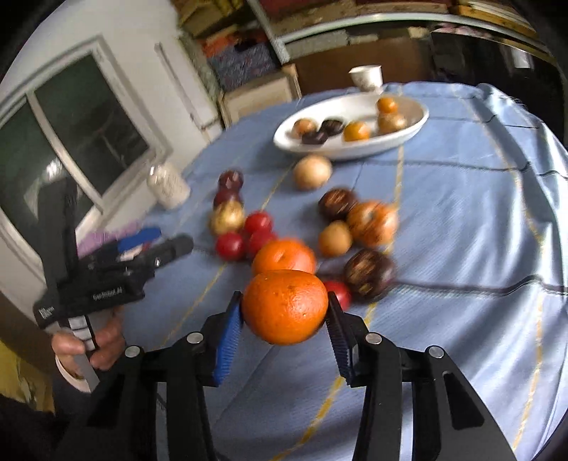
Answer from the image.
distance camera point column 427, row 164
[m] 0.209 m
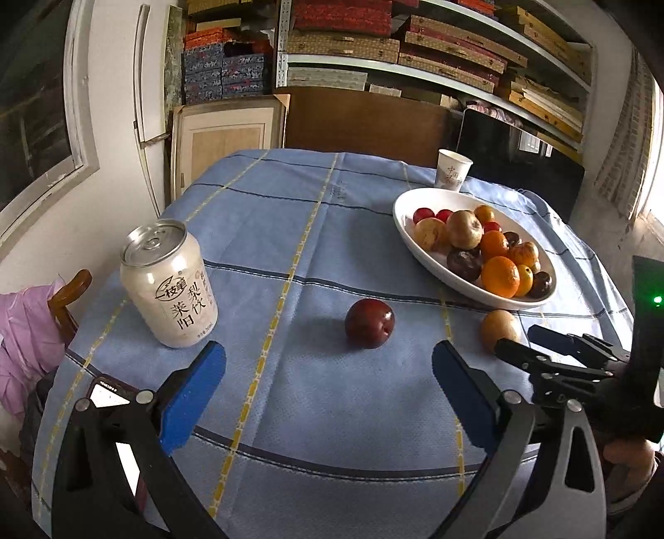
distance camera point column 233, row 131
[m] 1.079 m
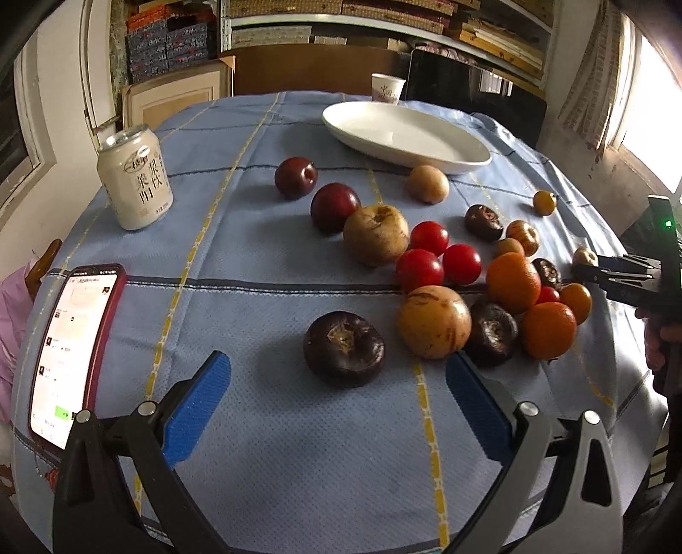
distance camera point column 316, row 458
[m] 0.106 m
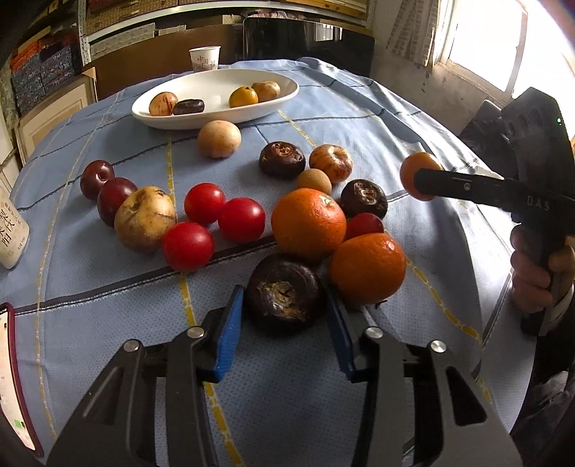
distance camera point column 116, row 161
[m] 0.197 m
